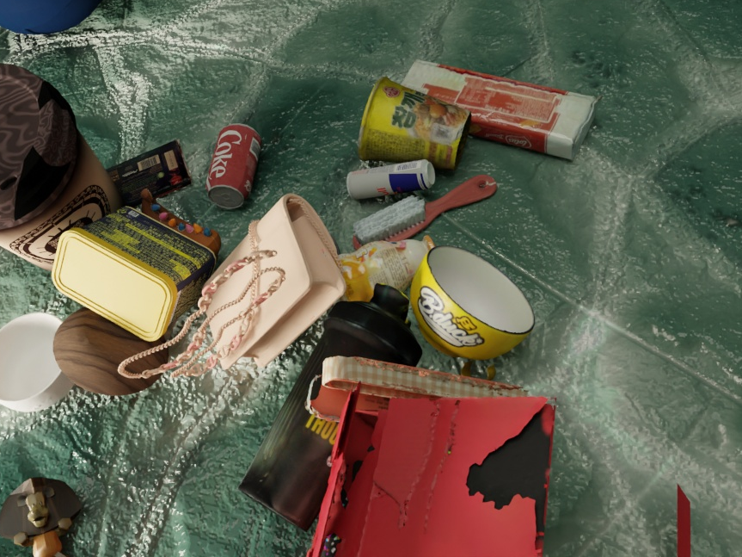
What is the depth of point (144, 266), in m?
0.791
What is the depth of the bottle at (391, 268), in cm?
80.3
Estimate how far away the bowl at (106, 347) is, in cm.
81.4
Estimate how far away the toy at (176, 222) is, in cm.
87.6
